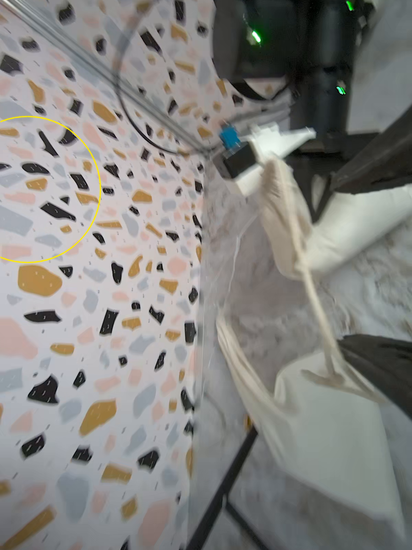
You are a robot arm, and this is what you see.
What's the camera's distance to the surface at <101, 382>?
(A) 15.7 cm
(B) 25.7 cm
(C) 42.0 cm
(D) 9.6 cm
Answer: C
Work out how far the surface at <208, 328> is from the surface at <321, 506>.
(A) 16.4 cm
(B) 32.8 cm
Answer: B
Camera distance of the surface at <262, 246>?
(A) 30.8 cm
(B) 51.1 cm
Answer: B
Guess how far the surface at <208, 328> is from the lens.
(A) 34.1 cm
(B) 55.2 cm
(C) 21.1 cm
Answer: B
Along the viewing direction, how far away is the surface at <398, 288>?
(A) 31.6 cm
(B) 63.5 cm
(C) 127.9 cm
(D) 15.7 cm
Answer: A
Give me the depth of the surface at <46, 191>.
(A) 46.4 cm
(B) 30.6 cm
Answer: A
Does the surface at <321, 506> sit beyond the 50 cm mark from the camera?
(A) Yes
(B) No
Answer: B
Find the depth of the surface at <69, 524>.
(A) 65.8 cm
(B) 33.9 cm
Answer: B
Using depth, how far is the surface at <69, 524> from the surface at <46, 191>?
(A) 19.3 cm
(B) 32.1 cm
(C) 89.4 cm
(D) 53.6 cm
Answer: D
